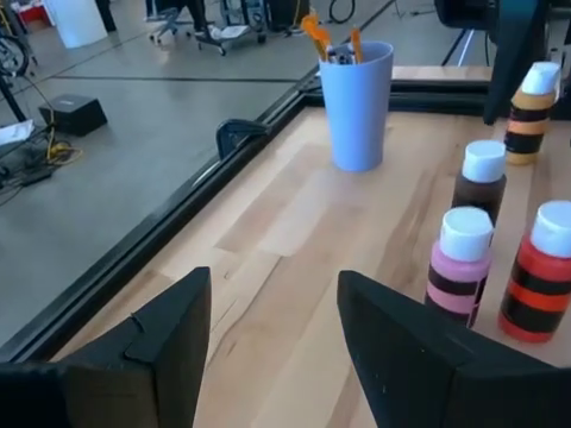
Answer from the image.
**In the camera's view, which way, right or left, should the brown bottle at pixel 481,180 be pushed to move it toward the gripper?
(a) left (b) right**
a

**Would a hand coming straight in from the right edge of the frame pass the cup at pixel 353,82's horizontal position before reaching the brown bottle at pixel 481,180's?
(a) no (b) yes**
a

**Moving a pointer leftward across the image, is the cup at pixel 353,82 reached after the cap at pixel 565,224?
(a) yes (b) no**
a

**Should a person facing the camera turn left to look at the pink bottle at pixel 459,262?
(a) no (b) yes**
b

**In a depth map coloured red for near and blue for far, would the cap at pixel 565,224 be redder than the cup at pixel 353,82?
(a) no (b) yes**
b

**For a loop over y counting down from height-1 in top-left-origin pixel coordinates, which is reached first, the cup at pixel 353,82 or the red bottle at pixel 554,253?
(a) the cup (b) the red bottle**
b

